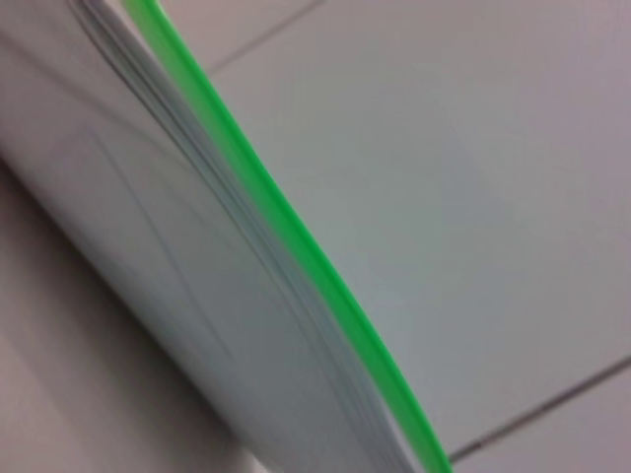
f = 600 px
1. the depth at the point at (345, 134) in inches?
Approx. 18.6 inches.
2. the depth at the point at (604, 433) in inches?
Approx. 15.6 inches.
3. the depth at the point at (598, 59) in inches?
Approx. 17.2 inches.
